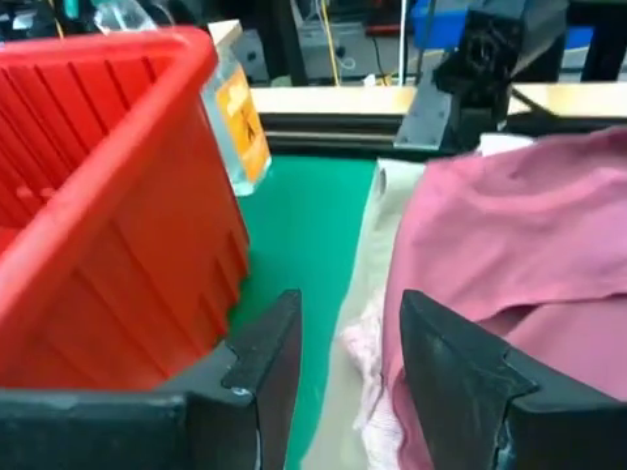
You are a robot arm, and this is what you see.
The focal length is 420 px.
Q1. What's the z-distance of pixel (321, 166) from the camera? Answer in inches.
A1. 20 inches

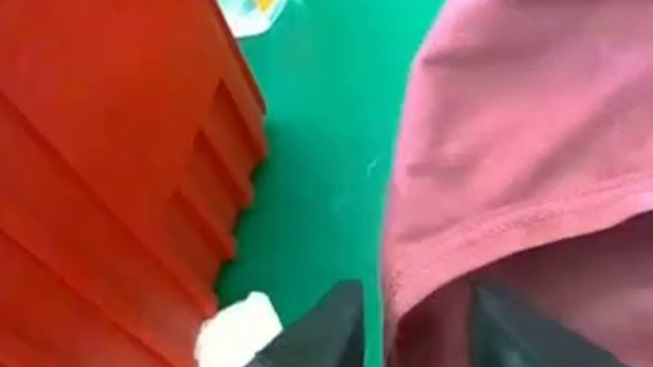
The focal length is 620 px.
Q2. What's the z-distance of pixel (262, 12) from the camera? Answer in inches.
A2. 17 inches

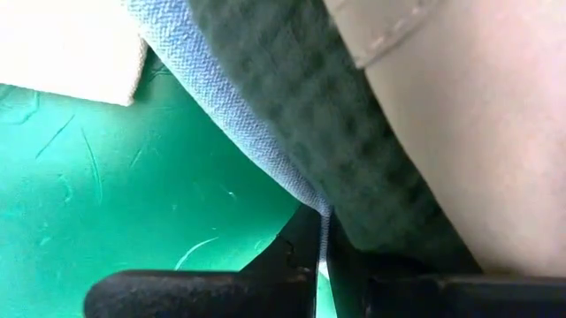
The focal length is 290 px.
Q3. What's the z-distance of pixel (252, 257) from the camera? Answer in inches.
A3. 4 inches

